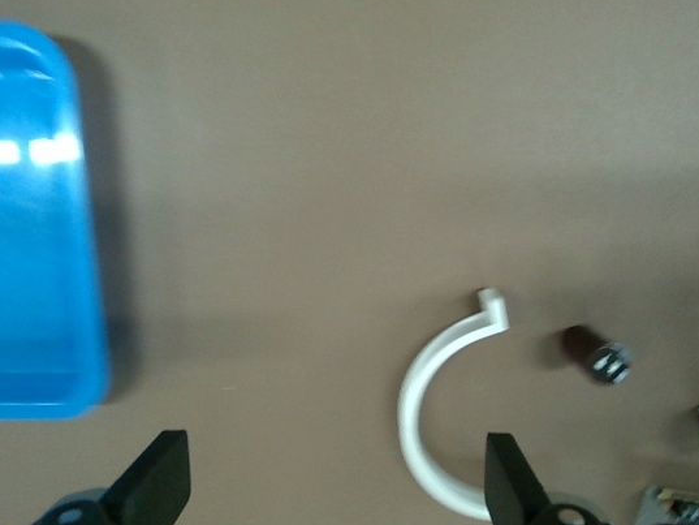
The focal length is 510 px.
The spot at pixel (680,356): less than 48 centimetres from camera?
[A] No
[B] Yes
B

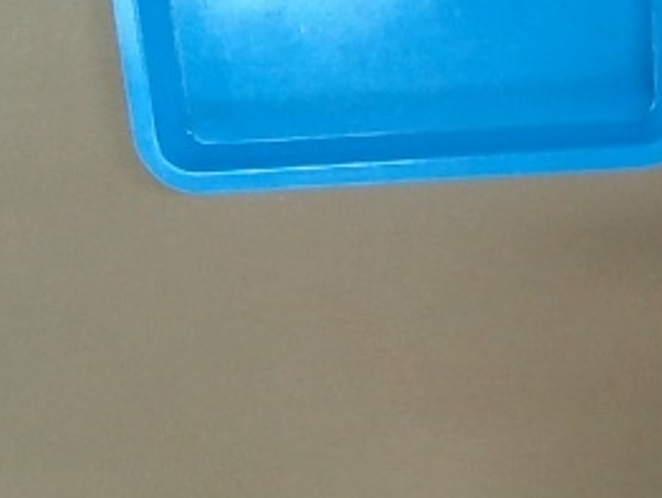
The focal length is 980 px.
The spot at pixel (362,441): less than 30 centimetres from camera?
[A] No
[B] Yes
A

